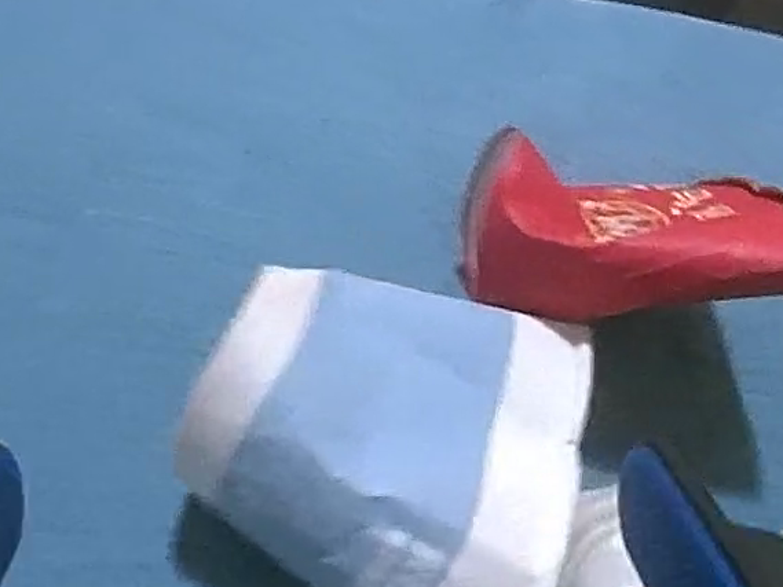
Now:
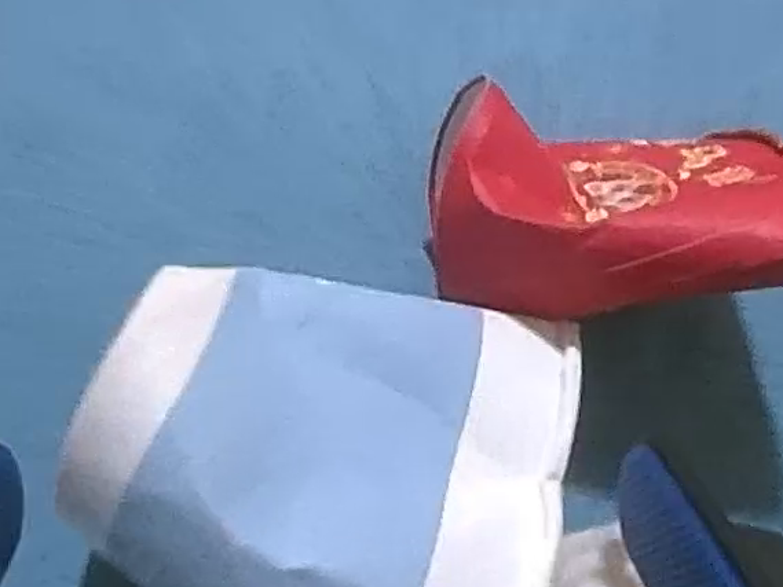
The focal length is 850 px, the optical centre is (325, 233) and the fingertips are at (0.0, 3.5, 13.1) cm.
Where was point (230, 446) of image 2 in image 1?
[324, 403]
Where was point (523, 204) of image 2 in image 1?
[548, 227]
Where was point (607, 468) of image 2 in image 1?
[613, 452]
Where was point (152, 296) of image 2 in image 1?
[262, 285]
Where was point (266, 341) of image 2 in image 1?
[349, 325]
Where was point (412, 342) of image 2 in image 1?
[459, 334]
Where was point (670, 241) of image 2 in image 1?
[664, 258]
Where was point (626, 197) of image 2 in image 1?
[628, 228]
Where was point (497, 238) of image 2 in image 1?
[525, 255]
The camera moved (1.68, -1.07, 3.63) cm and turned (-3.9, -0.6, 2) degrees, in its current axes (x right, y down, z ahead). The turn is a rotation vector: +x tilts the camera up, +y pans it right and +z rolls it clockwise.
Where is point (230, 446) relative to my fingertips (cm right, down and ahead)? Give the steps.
Match in image 1: (324, 403)
Lens distortion: small
Corrected for the turn = (324, 403) rotated by (3.9, 0.6, -2) degrees = (338, 343)
Parallax in x = 338 - 230 = 108 px
Pixels from centre = 338 - 325 = 13 px
Depth = (focal length · move right - pixels from centre · move ahead) / parallax = (850 · 1.68 - 13 · 3.63) / 108 = (1428 - 47.19) / 108 = 1380.81 / 108 = 12.8 cm
Right of the camera = (x - centre x) · depth / focal length = (230 - 325) · 12.8 / 850 = -1.4 cm
Down from the camera = (y - centre y) · depth / focal length = (446 - 233) · 12.8 / 850 = 3.2 cm
Offset = (right, down, depth) - fingertips = (-1.4, 3.2, 12.8) - (0.0, 3.5, 13.1) = (-1.4, -0.3, -0.3) cm
Is that point where the fingertips would close? yes
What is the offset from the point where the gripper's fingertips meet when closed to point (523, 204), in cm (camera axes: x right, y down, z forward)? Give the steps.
Match in image 1: (548, 227)
Lens distortion: small
Corrected for the turn = (548, 227) rotated by (3.9, 0.6, -2) degrees = (557, 161)
Parallax in y = 161 - 204 = -43 px
Pixels from centre = 161 - 233 = -72 px
Depth = (focal length · move down - pixels from centre · move ahead) / parallax = (850 · (-1.07) - (-72) · 3.63) / (-43) = (-909.5 - (-261.36)) / (-43) = -648.14 / (-43) = 15.1 cm
Right of the camera = (x - centre x) · depth / focal length = (523 - 325) · 15.1 / 850 = 3.5 cm
Down from the camera = (y - centre y) · depth / focal length = (204 - 233) · 15.1 / 850 = -0.5 cm
Offset = (right, down, depth) - fingertips = (3.5, -0.5, 15.1) - (0.0, 3.5, 13.1) = (3.5, -4.0, 2.0) cm
Is that point where the fingertips would close? no
